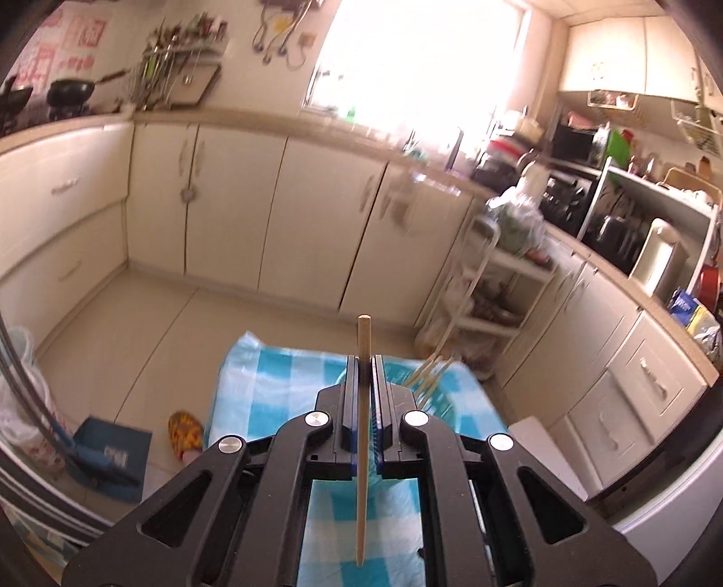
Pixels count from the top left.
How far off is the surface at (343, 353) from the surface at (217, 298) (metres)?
0.613
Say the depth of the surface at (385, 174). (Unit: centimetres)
92.5
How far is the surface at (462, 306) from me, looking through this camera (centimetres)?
96.0
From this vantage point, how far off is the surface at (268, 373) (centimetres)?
40.4
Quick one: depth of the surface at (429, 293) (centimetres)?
120.0
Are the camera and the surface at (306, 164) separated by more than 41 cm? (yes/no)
yes
